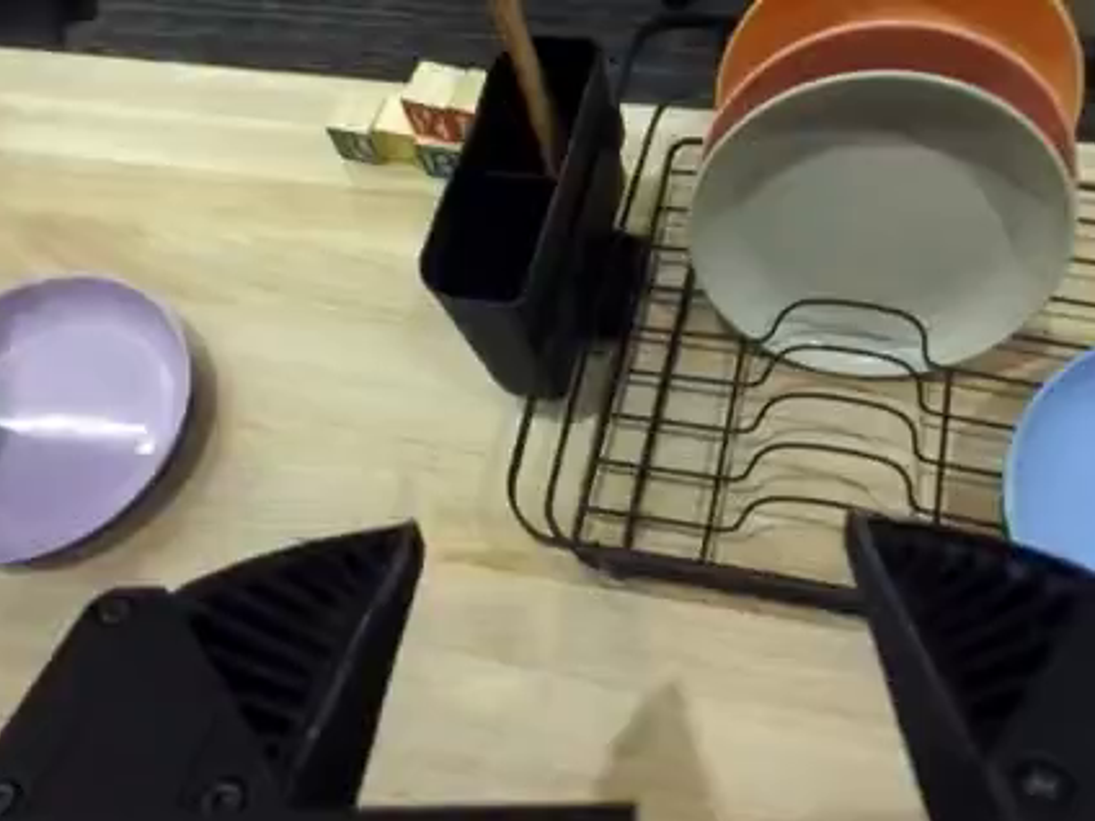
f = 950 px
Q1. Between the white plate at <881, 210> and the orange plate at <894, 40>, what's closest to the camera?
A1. The orange plate.

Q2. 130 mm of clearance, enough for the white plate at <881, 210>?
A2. No.

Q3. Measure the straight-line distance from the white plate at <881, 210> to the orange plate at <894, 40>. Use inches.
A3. 3.2 in.

